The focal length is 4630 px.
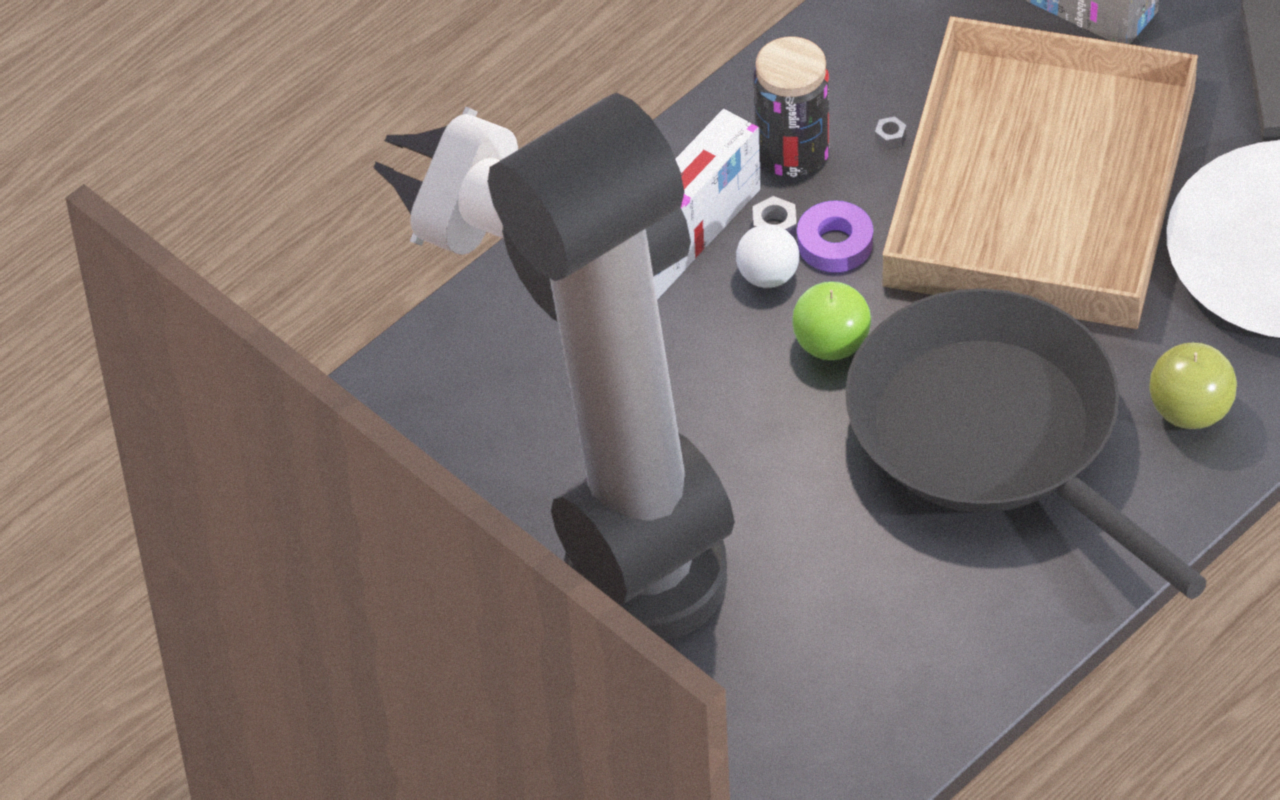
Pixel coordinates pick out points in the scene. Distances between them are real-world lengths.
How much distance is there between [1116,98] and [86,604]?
1.281 m

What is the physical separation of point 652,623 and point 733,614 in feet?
0.268

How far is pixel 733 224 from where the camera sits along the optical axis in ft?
13.969

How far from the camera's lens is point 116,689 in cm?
483.5

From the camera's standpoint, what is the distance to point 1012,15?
4.404m

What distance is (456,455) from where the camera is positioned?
4105 mm

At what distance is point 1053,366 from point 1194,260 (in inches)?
6.81

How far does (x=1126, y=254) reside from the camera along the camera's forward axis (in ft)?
13.825

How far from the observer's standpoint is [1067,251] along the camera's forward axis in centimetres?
421.9

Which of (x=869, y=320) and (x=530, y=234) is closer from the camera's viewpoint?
(x=530, y=234)

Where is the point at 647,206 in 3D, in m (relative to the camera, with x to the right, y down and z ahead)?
(0.006, -0.152, 3.638)

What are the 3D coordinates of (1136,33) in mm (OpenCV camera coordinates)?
(469, -346, 4377)

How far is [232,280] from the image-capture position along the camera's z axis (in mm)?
5171

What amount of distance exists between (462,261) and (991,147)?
3.359 ft

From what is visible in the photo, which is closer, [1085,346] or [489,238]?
[1085,346]

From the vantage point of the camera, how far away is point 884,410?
13.493 feet
